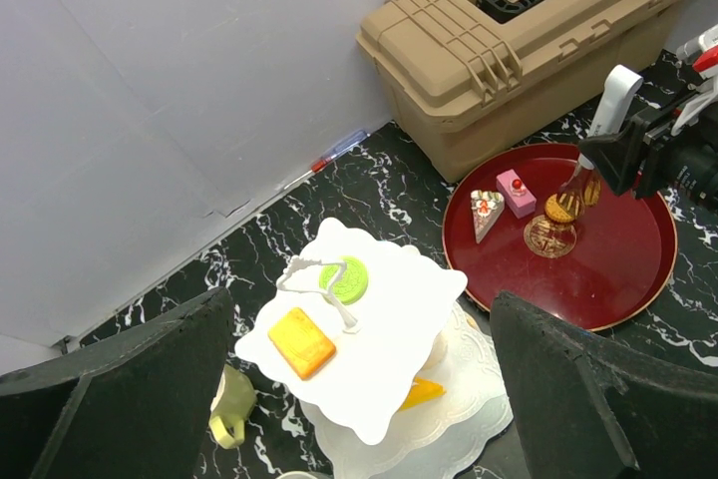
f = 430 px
1. What distance along the pointing axis separates the jaws from the green round biscuit near (349, 288)?
123 millimetres
2. Robot, is the orange rectangular pastry near (299, 339) under 90 millimetres from your finger tips? True or false?
False
3. Which way, and how far, should the hand shift sideways to be centered on the green round biscuit near (349, 288)?
13 millimetres left
